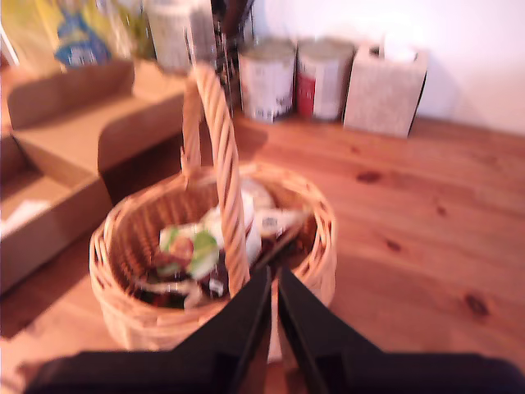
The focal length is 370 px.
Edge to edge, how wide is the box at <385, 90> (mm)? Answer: 111 millimetres or so.
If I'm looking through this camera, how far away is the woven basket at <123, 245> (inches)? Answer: 14 inches or so.
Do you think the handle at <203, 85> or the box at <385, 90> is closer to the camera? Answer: The nearer one is the handle.
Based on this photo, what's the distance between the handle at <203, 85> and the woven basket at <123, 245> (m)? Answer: Estimated: 0.19 metres.
